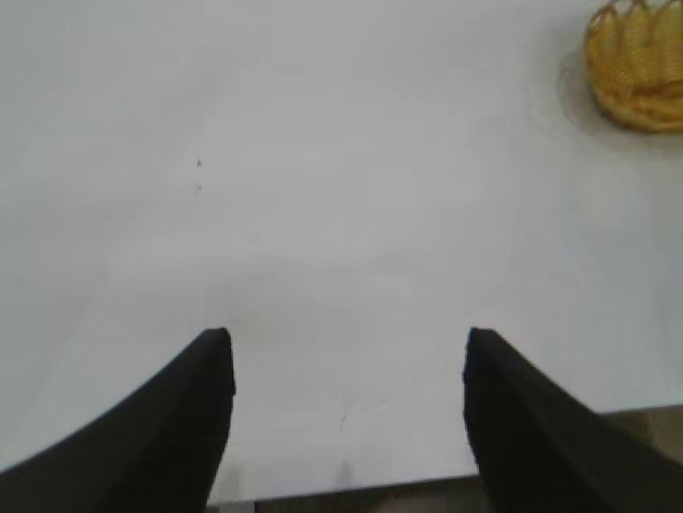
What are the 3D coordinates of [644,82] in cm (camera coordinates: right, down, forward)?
(22.6, -13.0, 41.3)

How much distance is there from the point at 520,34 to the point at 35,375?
433 millimetres

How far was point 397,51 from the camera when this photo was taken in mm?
451

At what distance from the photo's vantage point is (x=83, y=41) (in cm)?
46.0

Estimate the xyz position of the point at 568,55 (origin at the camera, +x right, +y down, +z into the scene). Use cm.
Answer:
(18.2, -16.2, 44.6)

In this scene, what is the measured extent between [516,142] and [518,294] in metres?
0.122

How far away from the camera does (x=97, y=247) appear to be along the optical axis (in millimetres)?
377

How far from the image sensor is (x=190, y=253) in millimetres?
373

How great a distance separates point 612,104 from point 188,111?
31.2 centimetres

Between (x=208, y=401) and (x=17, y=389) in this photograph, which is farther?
(x=17, y=389)

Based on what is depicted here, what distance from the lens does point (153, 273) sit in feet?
1.206

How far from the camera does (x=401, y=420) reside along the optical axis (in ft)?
1.053

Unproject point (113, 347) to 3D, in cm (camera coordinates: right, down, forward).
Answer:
(-13.9, 5.5, 34.6)

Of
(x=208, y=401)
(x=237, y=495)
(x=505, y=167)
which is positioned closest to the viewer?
(x=208, y=401)

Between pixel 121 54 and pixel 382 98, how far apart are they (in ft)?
0.707

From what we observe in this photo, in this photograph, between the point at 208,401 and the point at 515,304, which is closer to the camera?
the point at 208,401

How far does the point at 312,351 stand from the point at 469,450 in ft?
0.347

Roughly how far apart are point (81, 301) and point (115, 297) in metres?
0.022

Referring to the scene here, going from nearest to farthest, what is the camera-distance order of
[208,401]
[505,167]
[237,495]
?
[208,401] → [237,495] → [505,167]

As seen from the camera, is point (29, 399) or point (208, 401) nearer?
point (208, 401)

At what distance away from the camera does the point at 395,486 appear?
31.6cm

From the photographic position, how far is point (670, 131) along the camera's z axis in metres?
0.402

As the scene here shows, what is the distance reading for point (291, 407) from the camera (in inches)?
12.83
